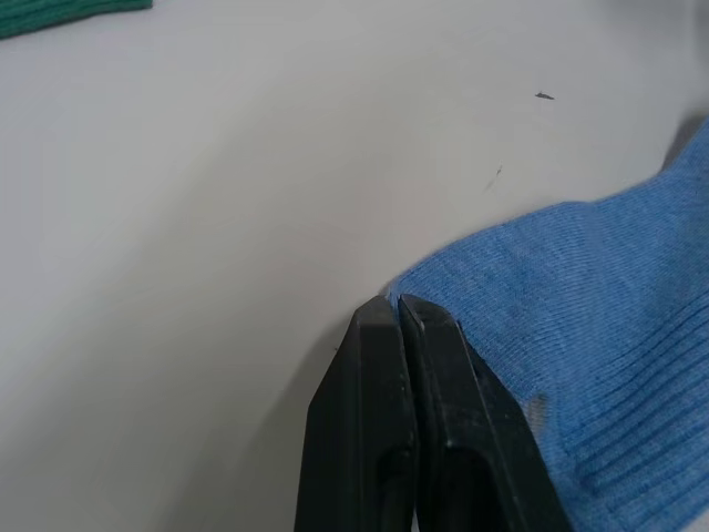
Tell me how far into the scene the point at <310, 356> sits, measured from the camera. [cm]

10.6 cm

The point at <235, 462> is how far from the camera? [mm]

96 mm

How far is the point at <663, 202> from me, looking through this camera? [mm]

129 mm

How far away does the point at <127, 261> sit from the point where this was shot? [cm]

10.5 cm

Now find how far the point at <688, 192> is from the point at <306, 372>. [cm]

12.9 cm

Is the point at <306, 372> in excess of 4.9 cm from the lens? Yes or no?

Yes

